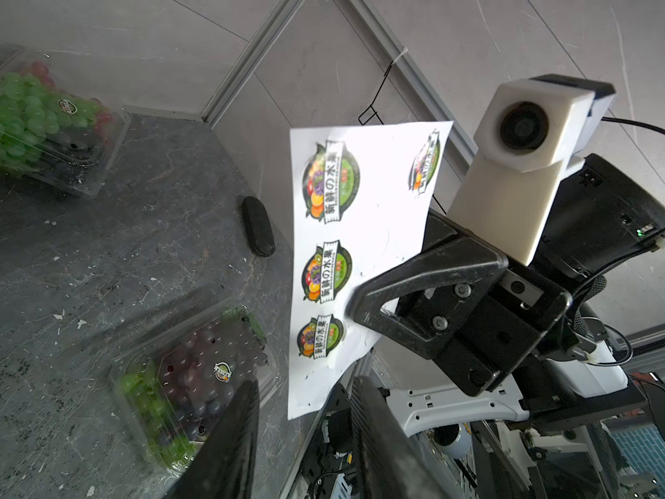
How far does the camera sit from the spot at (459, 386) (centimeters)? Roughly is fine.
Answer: 16 cm
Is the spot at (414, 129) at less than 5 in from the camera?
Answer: Yes
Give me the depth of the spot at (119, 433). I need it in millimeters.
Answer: 309 mm
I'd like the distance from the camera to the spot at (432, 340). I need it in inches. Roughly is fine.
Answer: 6 in
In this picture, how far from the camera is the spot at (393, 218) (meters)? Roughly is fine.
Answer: 0.11 m
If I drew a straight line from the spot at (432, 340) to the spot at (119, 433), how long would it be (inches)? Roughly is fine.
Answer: 15 in
